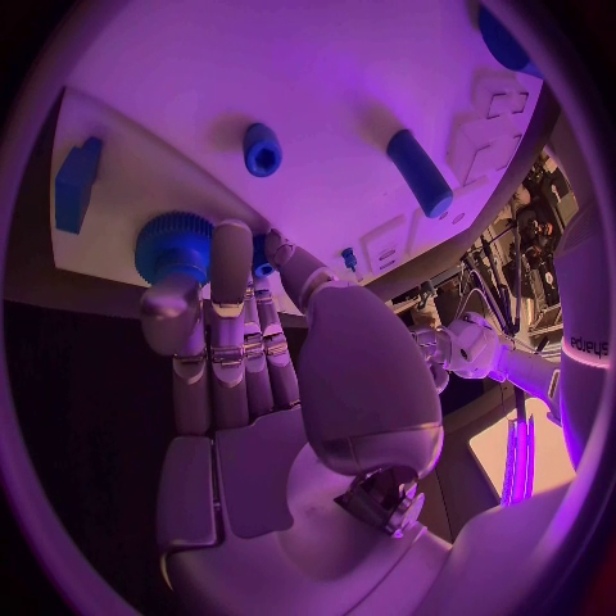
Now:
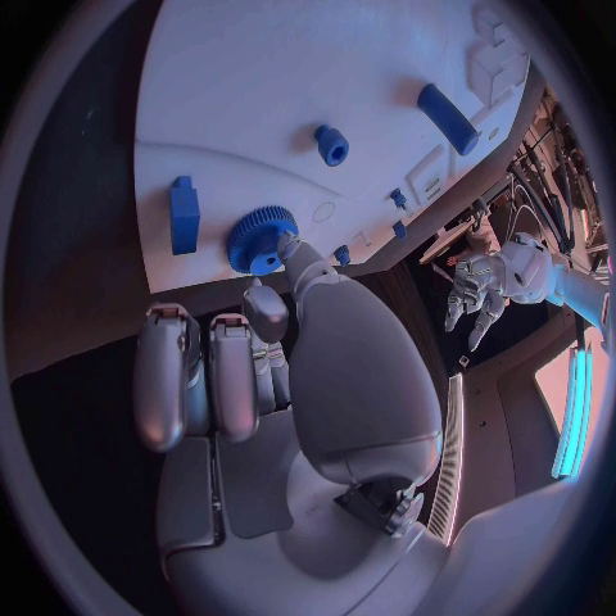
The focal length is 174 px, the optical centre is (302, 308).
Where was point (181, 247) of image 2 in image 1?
[63, 221]
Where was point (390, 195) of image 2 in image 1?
[341, 253]
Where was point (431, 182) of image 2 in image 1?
[386, 252]
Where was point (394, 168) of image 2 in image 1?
[349, 222]
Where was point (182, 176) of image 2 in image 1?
[95, 138]
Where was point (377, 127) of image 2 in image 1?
[336, 161]
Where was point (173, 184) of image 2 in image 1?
[83, 143]
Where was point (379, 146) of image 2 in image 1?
[334, 187]
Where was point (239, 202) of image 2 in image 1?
[153, 195]
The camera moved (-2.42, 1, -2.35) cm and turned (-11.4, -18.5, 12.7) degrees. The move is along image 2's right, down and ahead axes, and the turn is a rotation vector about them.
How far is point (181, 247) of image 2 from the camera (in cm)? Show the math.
In image 1: (63, 221)
Lens distortion: too large to triangulate
Depth by eye ≈ 7.0 cm
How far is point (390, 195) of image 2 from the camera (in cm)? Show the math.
In image 1: (341, 253)
Lens distortion: too large to triangulate
Depth by eye ≈ 17.7 cm
